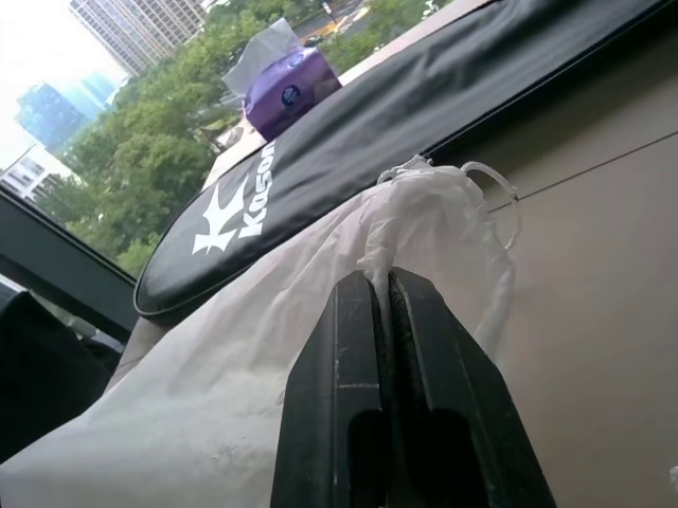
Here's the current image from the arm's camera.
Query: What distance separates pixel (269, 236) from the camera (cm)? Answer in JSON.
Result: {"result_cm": 30.0}
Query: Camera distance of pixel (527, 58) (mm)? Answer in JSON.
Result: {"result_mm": 256}
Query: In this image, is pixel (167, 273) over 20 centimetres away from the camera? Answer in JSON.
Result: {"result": true}
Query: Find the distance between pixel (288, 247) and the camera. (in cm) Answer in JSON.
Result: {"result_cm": 14.8}
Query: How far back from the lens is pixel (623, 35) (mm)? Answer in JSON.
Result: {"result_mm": 223}
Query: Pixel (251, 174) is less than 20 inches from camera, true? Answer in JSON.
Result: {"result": true}
